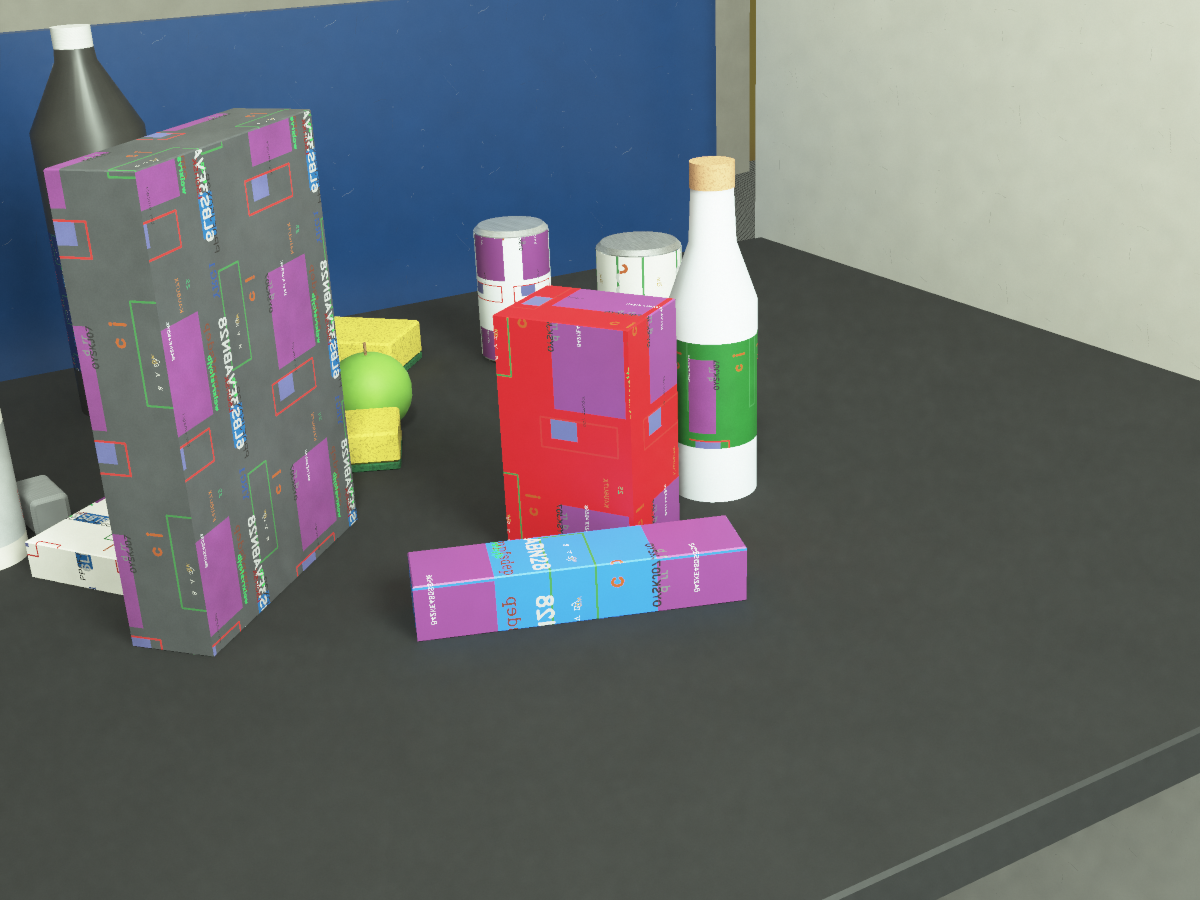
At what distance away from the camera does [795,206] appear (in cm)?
159.1

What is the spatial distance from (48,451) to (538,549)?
0.487 meters

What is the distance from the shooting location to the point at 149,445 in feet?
2.524

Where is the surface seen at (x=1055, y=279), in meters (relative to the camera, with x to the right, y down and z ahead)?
(0.411, -0.154, 1.281)

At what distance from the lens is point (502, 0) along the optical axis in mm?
1536

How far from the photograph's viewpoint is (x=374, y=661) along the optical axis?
80.4 centimetres

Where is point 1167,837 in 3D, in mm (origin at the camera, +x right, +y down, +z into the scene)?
(526, 359, 1314)

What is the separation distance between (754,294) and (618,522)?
0.622 ft

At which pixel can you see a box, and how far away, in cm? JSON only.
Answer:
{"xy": [587, 411], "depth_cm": 85.8}

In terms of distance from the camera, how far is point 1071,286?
49.84 inches

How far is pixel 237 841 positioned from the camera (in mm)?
658

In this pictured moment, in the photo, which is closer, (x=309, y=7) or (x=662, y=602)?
(x=662, y=602)

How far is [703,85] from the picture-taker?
1698 mm

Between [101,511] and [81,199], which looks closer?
[81,199]

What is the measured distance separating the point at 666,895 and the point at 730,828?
0.054 metres

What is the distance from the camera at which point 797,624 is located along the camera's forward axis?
0.824 metres

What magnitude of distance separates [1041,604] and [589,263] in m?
0.957

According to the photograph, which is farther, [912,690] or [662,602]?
[662,602]
